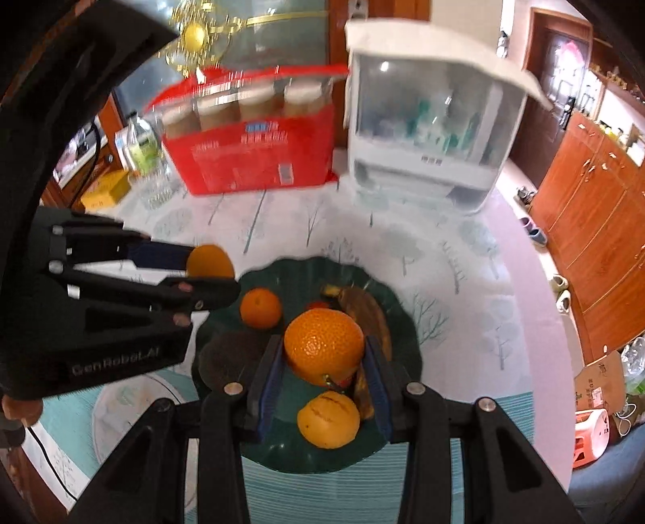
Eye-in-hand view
Guess how far the spot at pixel (395, 134) is from the lens. -> The range from the camera to the spot at pixel (395, 134) is 12.0 inches.
Checking: how far is the spot at pixel (207, 173) from my camera right now? -> The spot at pixel (207, 173) has a depth from the camera of 14.6 inches.
closer one? the spot at pixel (313, 345) / the spot at pixel (407, 306) -> Looking at the spot at pixel (313, 345) and the spot at pixel (407, 306), what sits nearer the lens is the spot at pixel (313, 345).
